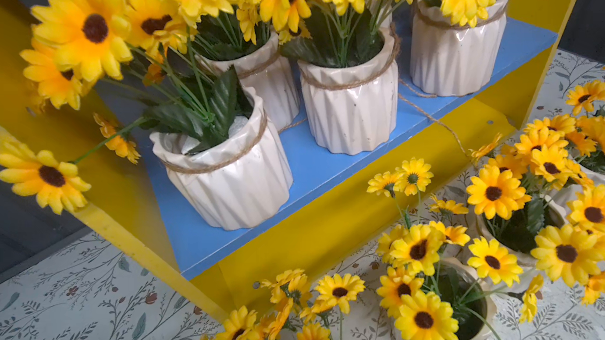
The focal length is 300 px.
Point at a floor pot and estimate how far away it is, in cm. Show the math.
Location: (233, 179)
Endpoints: (179, 190), (280, 142)
Apparent size = √((280 - 179)² + (190 - 142)²) = 112 px
True size ≈ 8.0 cm
Distance from the camera = focal length × true size / apparent size = 300 × 8.0 / 112 = 21.4 cm
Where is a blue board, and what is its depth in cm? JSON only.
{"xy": [201, 243], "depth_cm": 25.0}
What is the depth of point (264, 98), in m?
0.288
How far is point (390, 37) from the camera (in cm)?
25.0
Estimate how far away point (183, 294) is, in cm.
24.9
